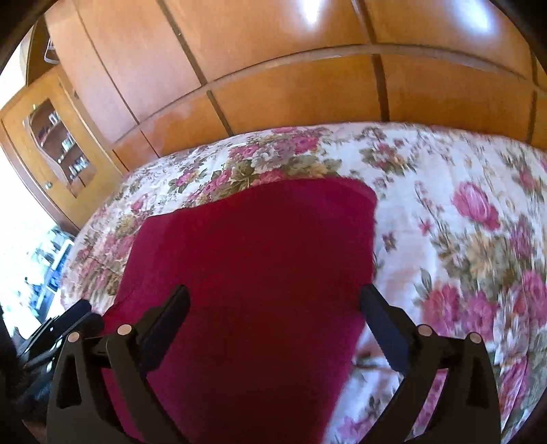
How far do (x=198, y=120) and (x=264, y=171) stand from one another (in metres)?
0.382

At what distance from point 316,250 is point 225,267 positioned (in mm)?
68

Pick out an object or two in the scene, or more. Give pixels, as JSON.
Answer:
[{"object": "glass door", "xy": [58, 147]}, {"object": "bedspread", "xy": [462, 239]}]

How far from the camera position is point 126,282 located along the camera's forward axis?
0.184 metres

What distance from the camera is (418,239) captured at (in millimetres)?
160

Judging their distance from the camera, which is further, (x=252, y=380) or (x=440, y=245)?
(x=440, y=245)

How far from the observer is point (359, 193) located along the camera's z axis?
0.175m

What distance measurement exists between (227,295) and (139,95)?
29.17 inches

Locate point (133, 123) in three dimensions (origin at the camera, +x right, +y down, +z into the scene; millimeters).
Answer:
(-553, -416, 614)

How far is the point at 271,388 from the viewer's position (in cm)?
9.6

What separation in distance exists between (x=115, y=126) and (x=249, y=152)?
0.800 metres

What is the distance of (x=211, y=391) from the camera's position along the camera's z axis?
100mm

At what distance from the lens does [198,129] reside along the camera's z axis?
1.838ft

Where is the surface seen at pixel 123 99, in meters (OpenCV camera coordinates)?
(-0.561, -0.485, 0.520)

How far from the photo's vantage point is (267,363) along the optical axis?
0.106 meters

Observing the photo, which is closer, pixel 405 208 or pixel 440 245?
pixel 440 245

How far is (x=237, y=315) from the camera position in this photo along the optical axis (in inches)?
5.10
